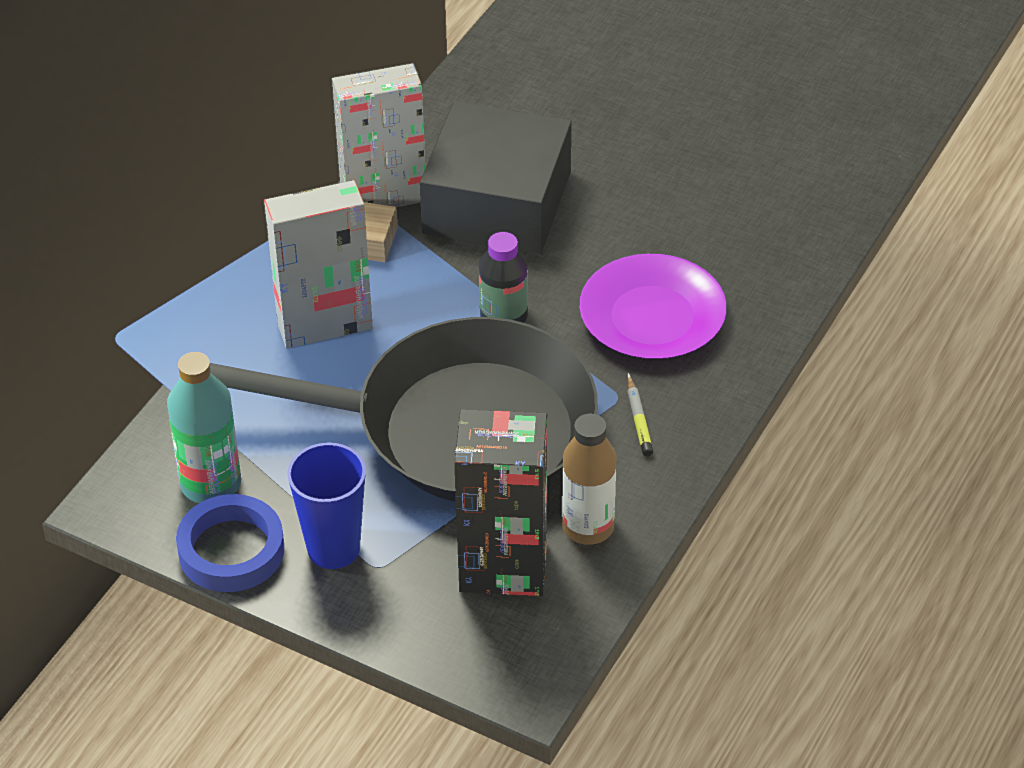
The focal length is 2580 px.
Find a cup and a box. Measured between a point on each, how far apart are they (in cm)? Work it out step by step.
Cup: pixel (329, 502), depth ≈ 241.5 cm
Box: pixel (381, 134), depth ≈ 277.0 cm
Gap in the image plane ≈ 38.1 cm
Depth gap = 277.0 - 241.5 = 35.5 cm
Distance = √(gap in the image plane² + depth gap²) = √(38.1² + 35.5²) = 52.1 cm
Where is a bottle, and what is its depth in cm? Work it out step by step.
Location: (589, 482)
Edge pixels: (563, 479), (615, 479)
Size in the image = 615 - 563 = 52 px
Actual size ≈ 5.0 cm
Distance from the camera = focal length · actual size / size in the image = 2580 · 5.0 / 52 = 248.1 cm
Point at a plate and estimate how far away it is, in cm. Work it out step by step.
Location: (653, 305)
Edge pixels: (580, 306), (725, 306)
Size in the image = 725 - 580 = 145 px
Actual size ≈ 15.3 cm
Distance from the camera = focal length · actual size / size in the image = 2580 · 15.3 / 145 = 272.2 cm
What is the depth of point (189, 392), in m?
2.467
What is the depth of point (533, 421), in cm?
237.9
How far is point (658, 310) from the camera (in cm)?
273.7
